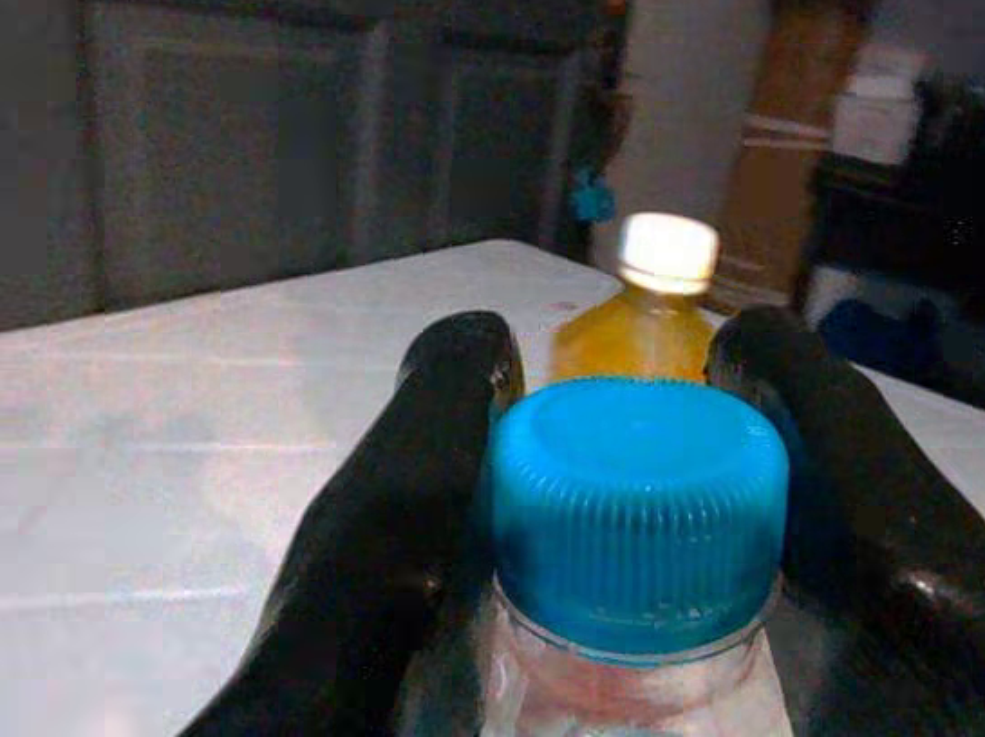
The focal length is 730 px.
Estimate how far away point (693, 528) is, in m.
0.064
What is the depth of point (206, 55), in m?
0.559
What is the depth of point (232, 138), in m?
0.598
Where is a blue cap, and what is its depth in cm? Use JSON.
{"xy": [642, 492], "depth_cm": 6.4}
